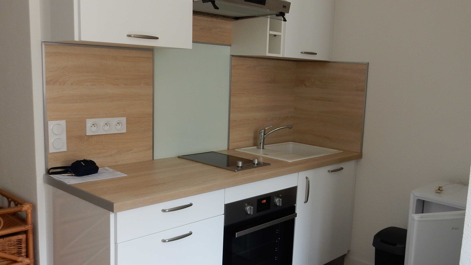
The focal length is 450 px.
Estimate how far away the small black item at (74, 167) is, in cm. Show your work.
Edge pixels: (48, 173), (97, 165)
Actual size ~ 25.2 cm
Size in the image = sqrt((97 - 48)**2 + (173 - 165)**2) = 50 px
Depth = focal length * actual size / size in the image = 450 * 25.2 / 50 = 226.8 cm
